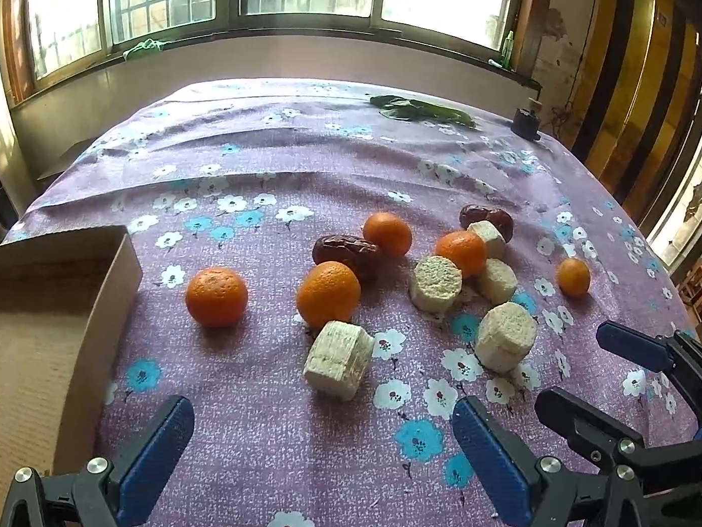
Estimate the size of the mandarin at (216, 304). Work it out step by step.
Real span ≈ 3.3 cm
Edges: (216, 266), (216, 327)
Span in the image = 327 - 266 = 61 px
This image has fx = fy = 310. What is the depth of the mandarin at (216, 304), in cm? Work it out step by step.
Depth = focal length × real span / span in the image = 310 × 3.3 / 61 = 16.8 cm
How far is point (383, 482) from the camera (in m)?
0.123
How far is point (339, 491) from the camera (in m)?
0.121
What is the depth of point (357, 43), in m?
0.871
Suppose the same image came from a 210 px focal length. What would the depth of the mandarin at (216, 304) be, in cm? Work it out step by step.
Depth = focal length × real span / span in the image = 210 × 3.3 / 61 = 11.4 cm
